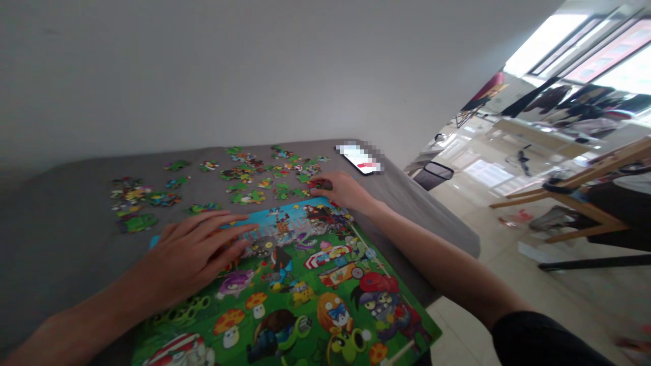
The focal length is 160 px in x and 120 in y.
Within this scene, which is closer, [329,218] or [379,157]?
[329,218]

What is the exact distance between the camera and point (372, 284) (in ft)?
0.764

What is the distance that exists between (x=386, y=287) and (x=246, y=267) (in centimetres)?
19.9

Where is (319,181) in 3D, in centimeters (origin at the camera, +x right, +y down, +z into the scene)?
(-2.2, -0.6, 33.8)

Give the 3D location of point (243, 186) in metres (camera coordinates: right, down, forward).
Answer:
(-0.171, 0.006, 0.323)

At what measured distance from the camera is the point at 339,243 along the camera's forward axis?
0.273 m

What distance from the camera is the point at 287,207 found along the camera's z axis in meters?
0.309

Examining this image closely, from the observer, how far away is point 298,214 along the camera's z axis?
30.1 centimetres

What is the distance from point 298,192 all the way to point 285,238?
0.410ft

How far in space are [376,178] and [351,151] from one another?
0.447ft

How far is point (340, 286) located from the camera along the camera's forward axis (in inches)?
8.86

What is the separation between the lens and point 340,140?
0.538 m

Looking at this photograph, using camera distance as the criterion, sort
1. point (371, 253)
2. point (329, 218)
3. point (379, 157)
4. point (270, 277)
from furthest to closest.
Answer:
point (379, 157) > point (329, 218) > point (371, 253) > point (270, 277)

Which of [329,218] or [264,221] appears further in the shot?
[329,218]

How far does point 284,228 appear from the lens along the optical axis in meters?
0.276

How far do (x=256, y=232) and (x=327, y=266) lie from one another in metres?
0.129

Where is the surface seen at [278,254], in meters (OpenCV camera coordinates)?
(-0.077, 0.140, 0.242)

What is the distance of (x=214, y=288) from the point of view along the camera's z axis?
0.654 feet

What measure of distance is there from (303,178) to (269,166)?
9.0 centimetres

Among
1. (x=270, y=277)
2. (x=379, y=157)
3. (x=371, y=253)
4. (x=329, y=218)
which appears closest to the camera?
(x=270, y=277)

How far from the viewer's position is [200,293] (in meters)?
0.193

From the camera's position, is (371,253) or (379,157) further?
(379,157)

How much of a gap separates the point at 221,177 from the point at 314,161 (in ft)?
0.696
